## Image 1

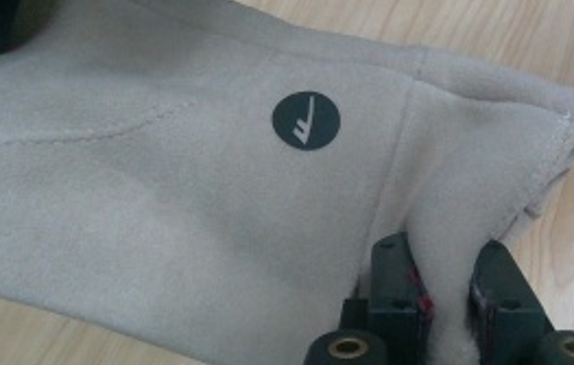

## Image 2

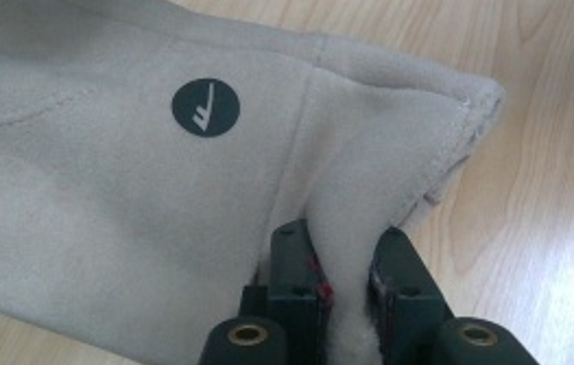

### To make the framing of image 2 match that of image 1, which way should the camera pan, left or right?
left

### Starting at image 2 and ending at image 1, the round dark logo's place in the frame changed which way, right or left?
right

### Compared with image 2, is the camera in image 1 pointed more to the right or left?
left

